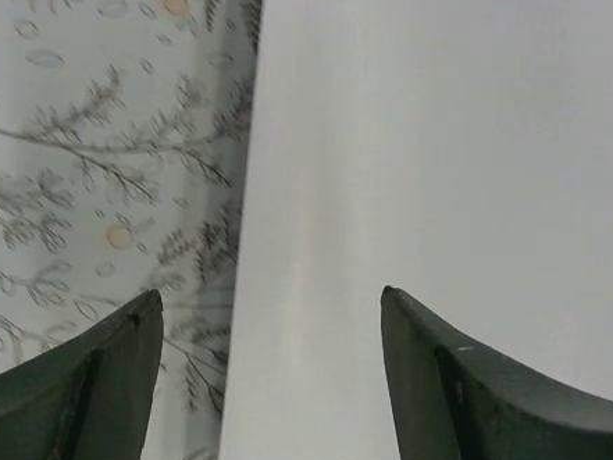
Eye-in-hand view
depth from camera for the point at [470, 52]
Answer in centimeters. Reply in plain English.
The point at [470, 52] sits 28.4 centimeters from the camera.
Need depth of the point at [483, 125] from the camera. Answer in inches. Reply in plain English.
The point at [483, 125] sits 11.4 inches from the camera.
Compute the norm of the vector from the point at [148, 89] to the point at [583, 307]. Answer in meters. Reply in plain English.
Measured point to point, the point at [148, 89] and the point at [583, 307] are 0.287 meters apart.
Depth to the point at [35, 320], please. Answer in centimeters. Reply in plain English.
From the viewpoint of this photo, the point at [35, 320] is 19.6 centimeters away.
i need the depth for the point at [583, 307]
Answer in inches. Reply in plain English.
The z-distance from the camera to the point at [583, 307] is 13.5 inches.
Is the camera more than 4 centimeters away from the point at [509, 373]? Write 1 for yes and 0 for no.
1
